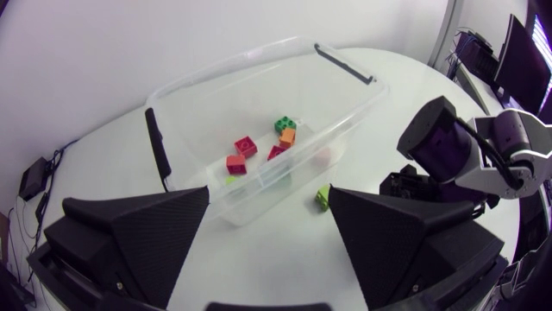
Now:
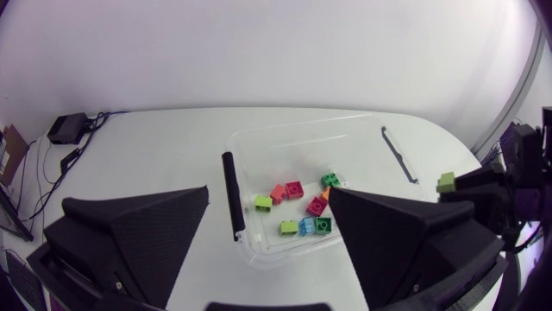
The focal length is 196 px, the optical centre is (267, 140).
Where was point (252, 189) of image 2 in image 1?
[203, 161]
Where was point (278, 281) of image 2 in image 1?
[265, 251]
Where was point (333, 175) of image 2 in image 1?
[285, 118]
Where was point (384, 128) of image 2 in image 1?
[317, 45]
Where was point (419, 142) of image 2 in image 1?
[372, 69]
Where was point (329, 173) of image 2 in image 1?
[281, 117]
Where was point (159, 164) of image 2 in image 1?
[114, 173]
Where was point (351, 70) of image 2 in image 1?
[275, 19]
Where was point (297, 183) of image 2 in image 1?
[247, 138]
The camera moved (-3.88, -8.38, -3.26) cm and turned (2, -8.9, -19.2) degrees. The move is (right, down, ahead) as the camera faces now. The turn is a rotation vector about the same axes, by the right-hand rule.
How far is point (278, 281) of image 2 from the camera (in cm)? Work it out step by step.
In image 1: (265, 251)
Lens distortion: too large to triangulate
Estimated depth ≈ 29.2 cm
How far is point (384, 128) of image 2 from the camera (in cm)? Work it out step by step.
In image 1: (317, 45)
Lens distortion: too large to triangulate
Estimated depth ≈ 31.1 cm
